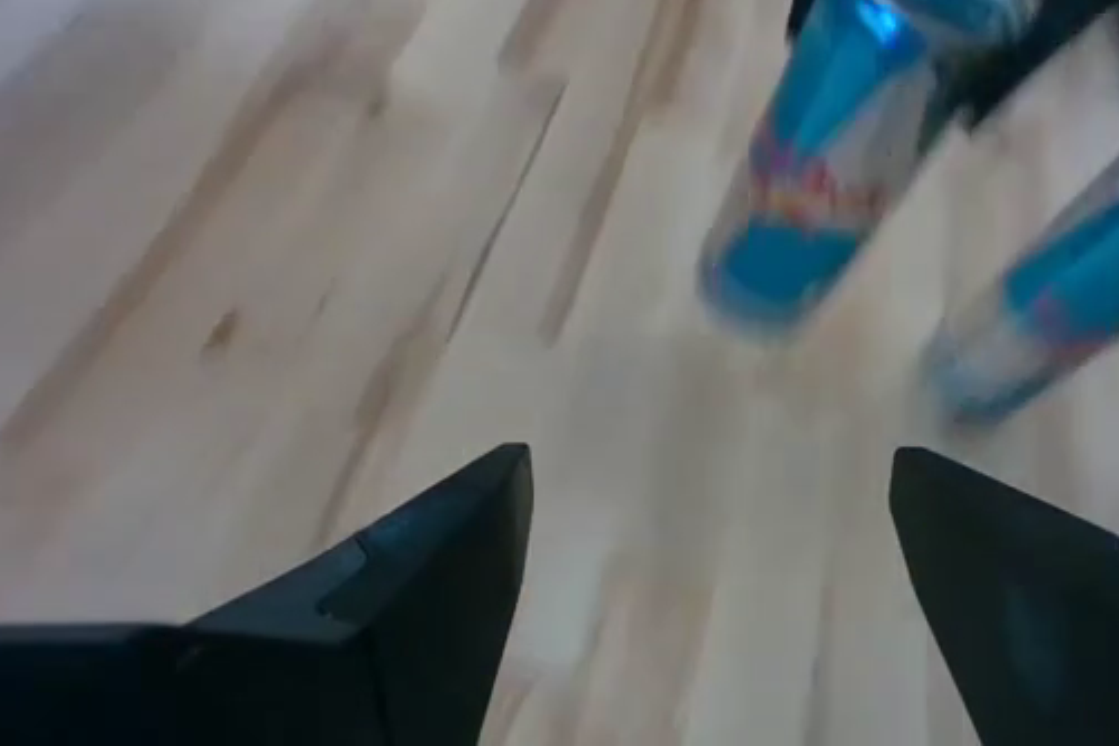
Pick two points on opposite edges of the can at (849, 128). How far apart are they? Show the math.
Actual size ≈ 5.0 cm
Endpoints: (783, 81), (912, 173)
Size in pixels = √((912 − 783)² + (173 − 81)²) = 158 px
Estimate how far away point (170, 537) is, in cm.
24.9
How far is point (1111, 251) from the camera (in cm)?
24.8
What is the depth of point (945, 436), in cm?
33.6
